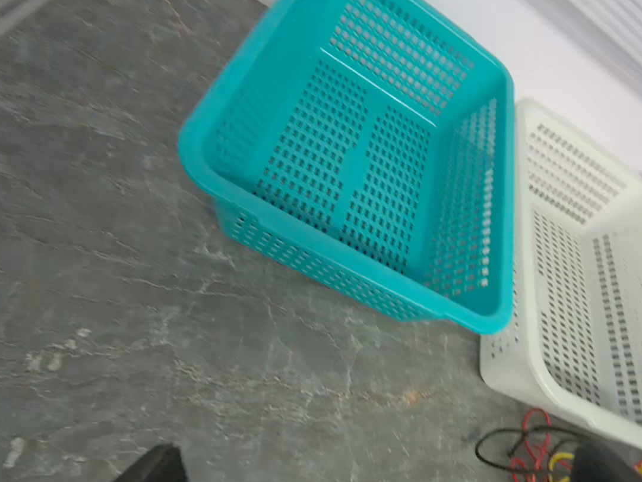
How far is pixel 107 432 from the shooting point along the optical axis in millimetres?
268

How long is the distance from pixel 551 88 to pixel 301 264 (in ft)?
1.383

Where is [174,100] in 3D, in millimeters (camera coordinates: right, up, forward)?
(-132, 122, 393)

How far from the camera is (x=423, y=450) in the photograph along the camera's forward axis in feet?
1.099

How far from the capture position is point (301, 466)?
0.976ft

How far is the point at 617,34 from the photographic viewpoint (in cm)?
43.7

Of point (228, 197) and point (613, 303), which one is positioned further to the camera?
point (613, 303)

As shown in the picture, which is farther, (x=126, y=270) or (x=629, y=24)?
(x=629, y=24)

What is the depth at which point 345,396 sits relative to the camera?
1.087 ft

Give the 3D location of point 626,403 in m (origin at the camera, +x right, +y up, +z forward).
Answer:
(0.351, -0.174, 0.420)

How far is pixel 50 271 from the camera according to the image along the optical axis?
29.6cm

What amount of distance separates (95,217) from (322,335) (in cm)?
19.4

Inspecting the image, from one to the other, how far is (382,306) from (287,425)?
0.120m

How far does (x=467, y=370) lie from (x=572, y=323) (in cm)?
19.1

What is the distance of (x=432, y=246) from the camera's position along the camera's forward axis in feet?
1.348

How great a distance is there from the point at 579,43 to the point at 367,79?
0.263 metres

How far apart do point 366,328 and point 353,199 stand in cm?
12.8

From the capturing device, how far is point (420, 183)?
0.472 meters

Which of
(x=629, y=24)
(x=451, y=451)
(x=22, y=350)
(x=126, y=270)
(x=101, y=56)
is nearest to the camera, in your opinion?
(x=22, y=350)

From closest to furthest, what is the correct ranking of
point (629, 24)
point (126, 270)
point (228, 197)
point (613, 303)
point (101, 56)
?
point (228, 197)
point (126, 270)
point (101, 56)
point (629, 24)
point (613, 303)

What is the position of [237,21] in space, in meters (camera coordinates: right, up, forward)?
(-0.090, 0.233, 0.472)

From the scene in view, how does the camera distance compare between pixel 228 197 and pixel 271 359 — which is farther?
pixel 271 359

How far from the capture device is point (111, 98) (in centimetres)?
37.0
